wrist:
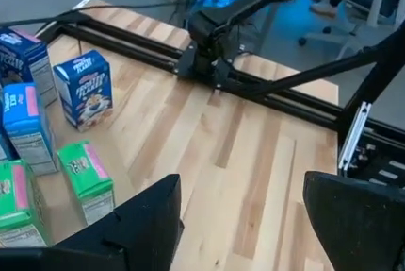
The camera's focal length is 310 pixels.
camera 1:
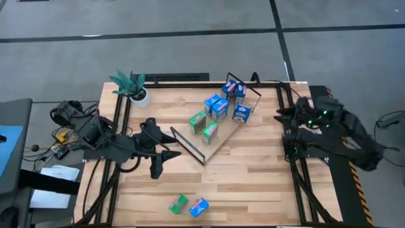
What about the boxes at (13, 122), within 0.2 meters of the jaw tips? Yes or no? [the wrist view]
no
